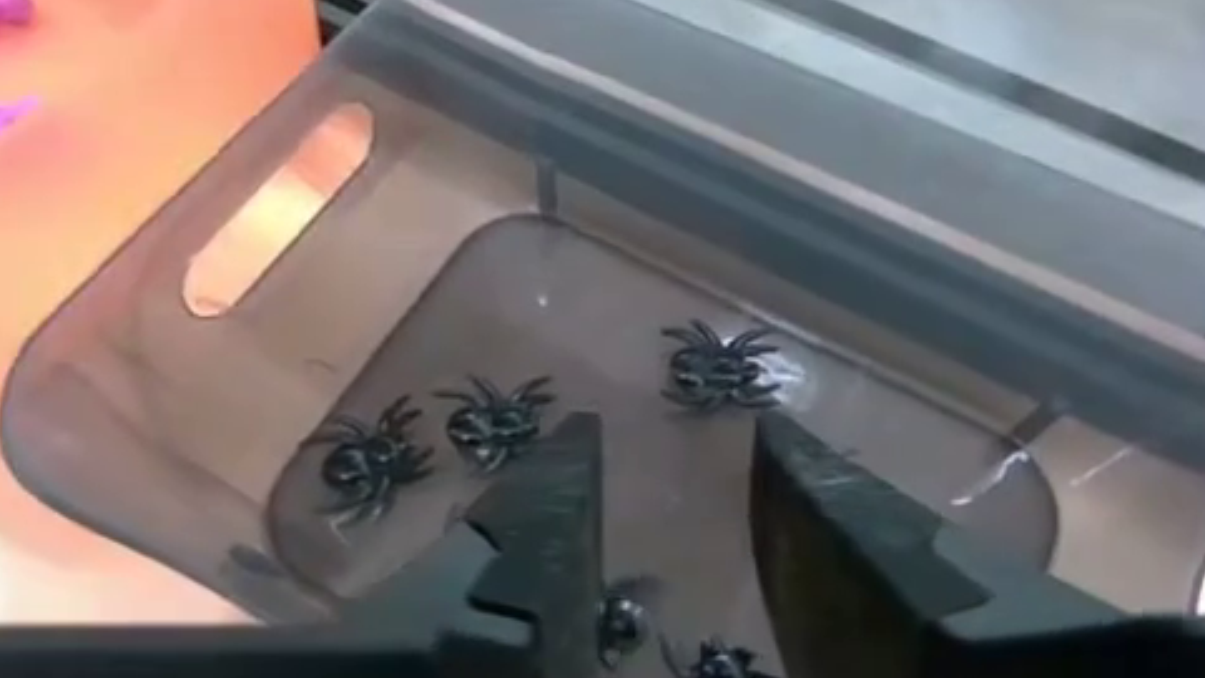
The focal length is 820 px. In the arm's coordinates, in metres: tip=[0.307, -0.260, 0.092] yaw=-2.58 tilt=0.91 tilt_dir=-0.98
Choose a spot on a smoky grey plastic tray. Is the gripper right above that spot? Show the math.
Smoky grey plastic tray: at (1123, 352)
Going straight down, the gripper lands at: (674, 614)
Offset right in the image ≈ 0.111 m
Offset up in the image ≈ 0.056 m
Image right, in the arm's axes = (cos(yaw), sin(yaw)) = (cos(-2.58), sin(-2.58)) = (-0.846, -0.533)
Image up, in the arm's axes = (-sin(yaw), cos(yaw)) = (0.533, -0.846)
Move = offset right * image right + offset up * image up = 0.111 * (-0.846, -0.533) + 0.056 * (0.533, -0.846) = (-0.064, -0.107) m
New position = tip + move = (0.307, -0.260) + (-0.064, -0.107) = (0.243, -0.367) m
Length of the move = sqrt((-0.064)^2 + (-0.107)^2) = 0.125 m
Lined up (within 0.02 m)? 0.125 >= 0.02, so no
